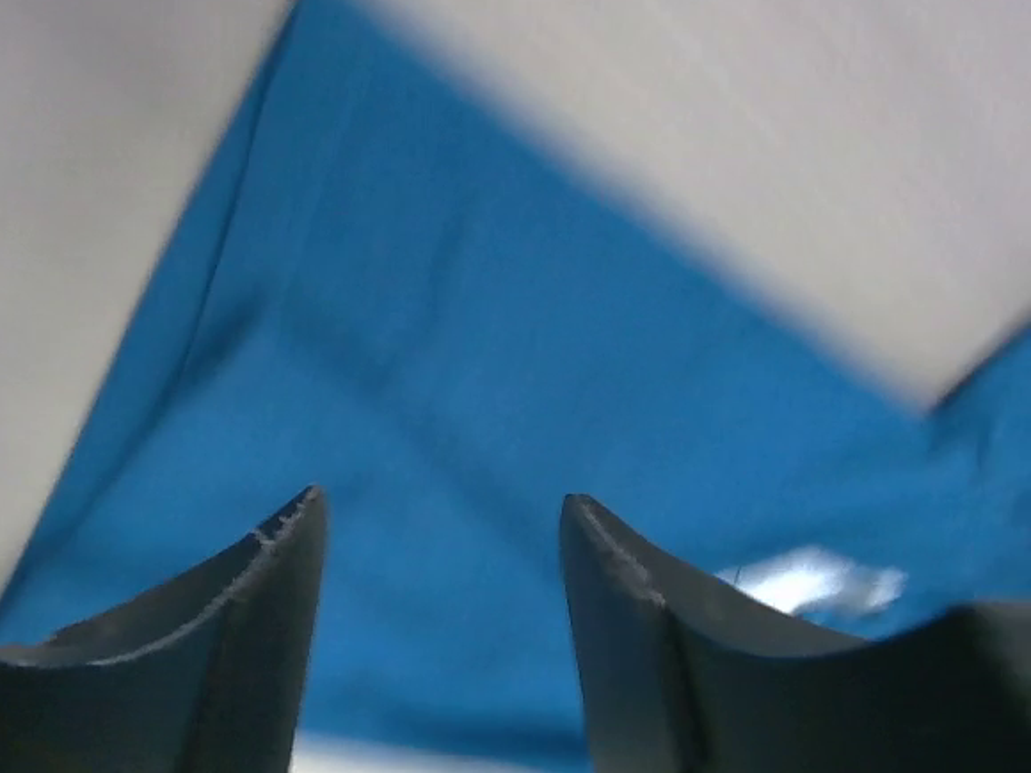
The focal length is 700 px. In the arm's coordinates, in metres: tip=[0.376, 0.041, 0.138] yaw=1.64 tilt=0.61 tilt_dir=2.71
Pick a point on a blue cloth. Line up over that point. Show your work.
Blue cloth: at (397, 317)
Spot straight below the gripper: (344, 361)
Offset right in the picture: about 0.020 m
Offset up in the picture: about 0.015 m
Picture right, in the arm's axes = (cos(yaw), sin(yaw)) = (cos(1.64), sin(1.64)) = (-0.069, 0.998)
Picture up, in the arm's axes = (-sin(yaw), cos(yaw)) = (-0.998, -0.069)
Move = offset right * picture right + offset up * picture up = 0.020 * (-0.069, 0.998) + 0.015 * (-0.998, -0.069) = (-0.016, 0.019) m
Target = tip + move = (0.376, 0.041) + (-0.016, 0.019) = (0.360, 0.060) m
Distance to move = sqrt((-0.016)^2 + 0.019^2) = 0.025 m
Lined up already (within 0.02 m)? 0.025 >= 0.02, so no
